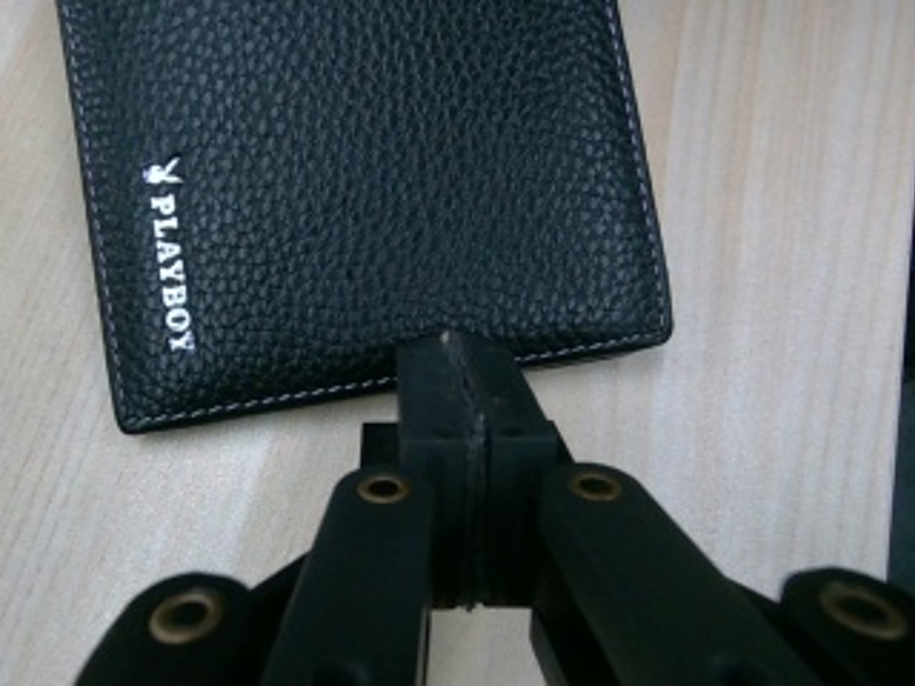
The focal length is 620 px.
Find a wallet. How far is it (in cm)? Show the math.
Location: (364, 170)
Opposite edges: (90, 217), (642, 142)
Span in the image = √((642 - 90)² + (217 - 142)²) = 557 px
Physical span ≈ 11.1 cm
Depth = focal length · physical span / span in the image = 620 · 11.1 / 557 = 12.4 cm
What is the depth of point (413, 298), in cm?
10.3
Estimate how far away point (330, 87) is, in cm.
12.5
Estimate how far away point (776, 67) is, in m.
0.145
